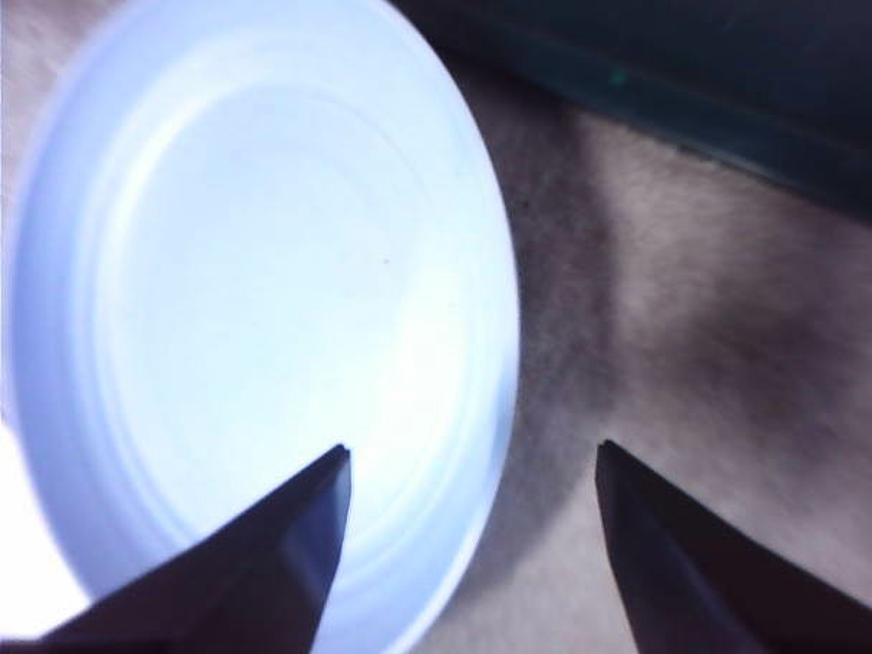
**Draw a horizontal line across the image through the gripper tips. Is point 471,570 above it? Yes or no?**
No.

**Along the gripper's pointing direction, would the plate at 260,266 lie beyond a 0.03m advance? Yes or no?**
Yes.

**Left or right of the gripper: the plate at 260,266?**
Left, as far as I can tell.

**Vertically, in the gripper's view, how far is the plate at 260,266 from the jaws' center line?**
Move 0.014m up.

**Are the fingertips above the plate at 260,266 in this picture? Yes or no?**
No.

